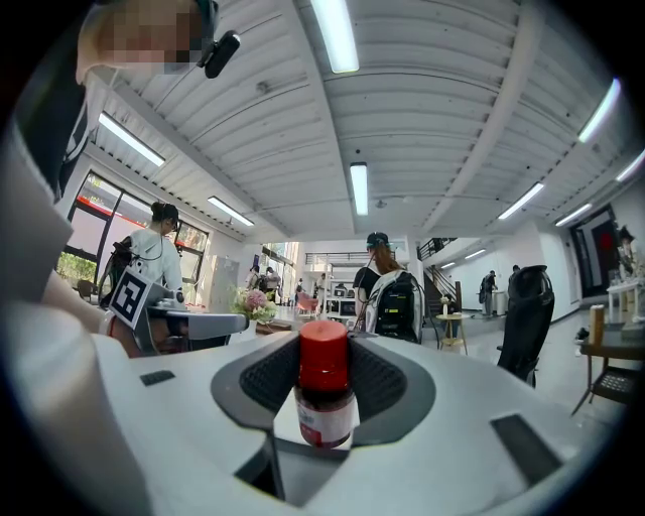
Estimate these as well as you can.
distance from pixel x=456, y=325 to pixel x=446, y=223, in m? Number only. 2.464
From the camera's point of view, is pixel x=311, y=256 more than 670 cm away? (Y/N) N
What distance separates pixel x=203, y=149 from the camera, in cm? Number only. 165.7
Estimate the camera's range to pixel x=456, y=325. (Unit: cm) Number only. 228.3
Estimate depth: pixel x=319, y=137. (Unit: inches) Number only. 65.4
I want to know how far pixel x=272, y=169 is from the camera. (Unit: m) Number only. 2.230
